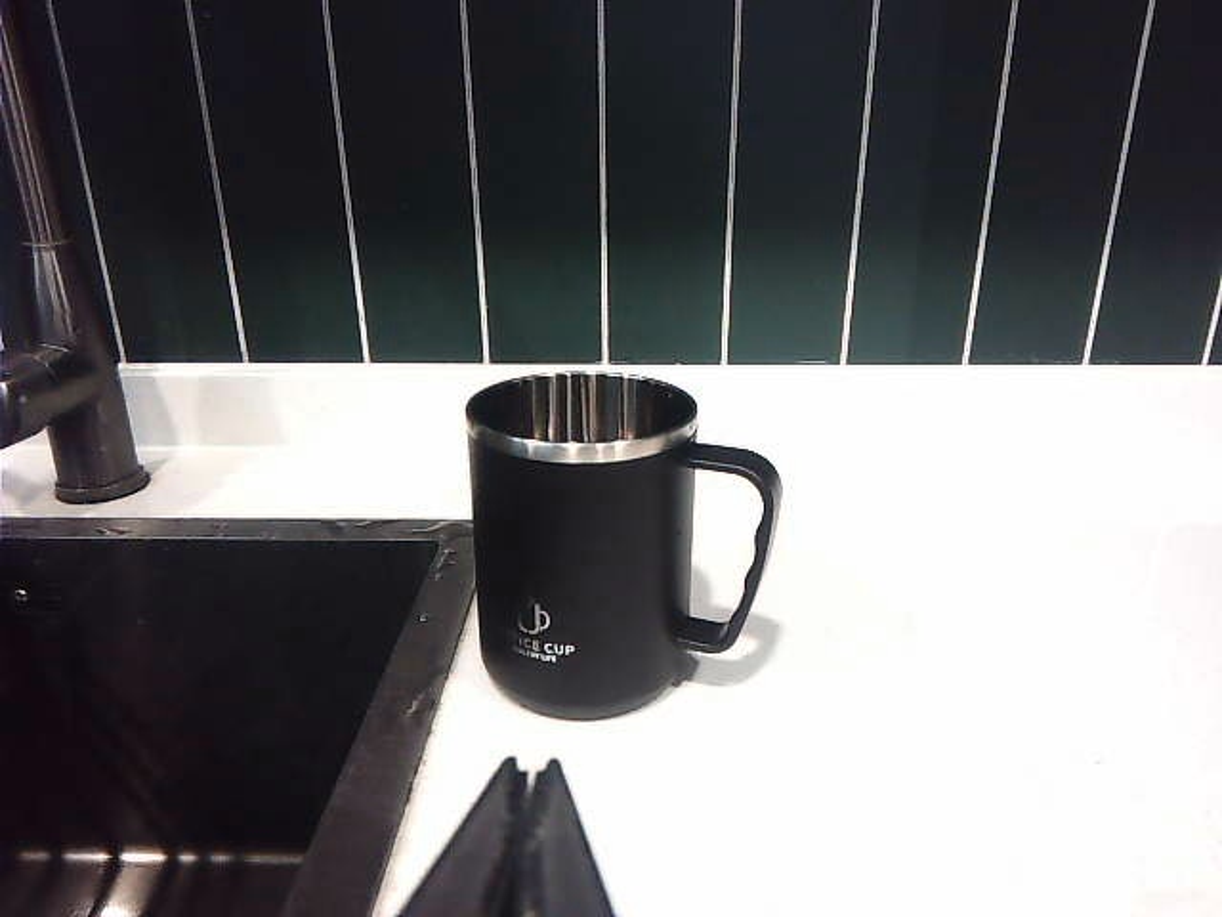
the mug measured width	4.1 inches
foreground pick, the mug vs the sink	the mug
